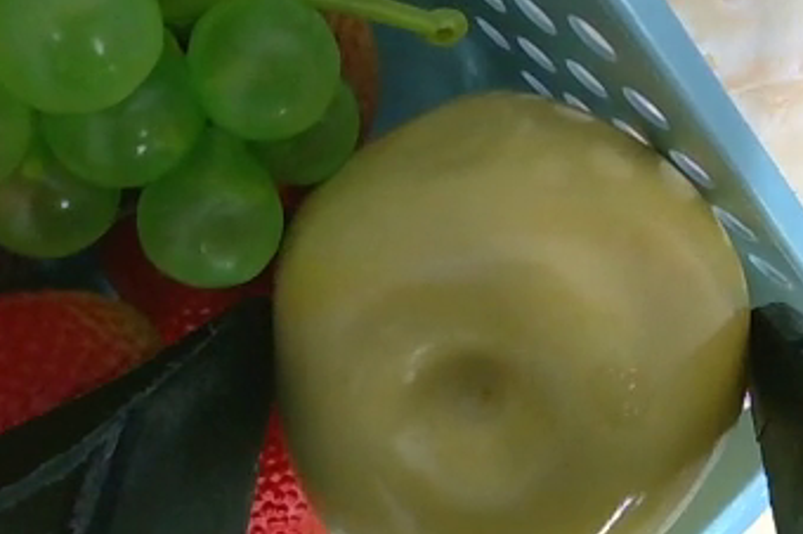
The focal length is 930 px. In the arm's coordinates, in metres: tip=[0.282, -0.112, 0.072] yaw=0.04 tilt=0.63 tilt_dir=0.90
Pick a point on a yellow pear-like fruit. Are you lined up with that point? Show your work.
Yellow pear-like fruit: pixel (513, 296)
Going straight down, the gripper lands at: (513, 328)
Gap right in the image ≈ -0.012 m
Gap up in the image ≈ 0.023 m
Image right, in the arm's axes = (cos(yaw), sin(yaw)) = (cos(0.04), sin(0.04)) = (0.999, 0.040)
Image up, in the arm's axes = (-sin(yaw), cos(yaw)) = (-0.040, 0.999)
Move = gap right * image right + gap up * image up = -0.012 * (0.999, 0.040) + 0.023 * (-0.040, 0.999) = (-0.013, 0.022) m
New position = tip + move = (0.282, -0.112) + (-0.013, 0.022) = (0.269, -0.090) m
Distance to move = sqrt((-0.013)^2 + 0.022^2) = 0.026 m
Lined up (within 0.02 m)? 0.026 >= 0.02, so no
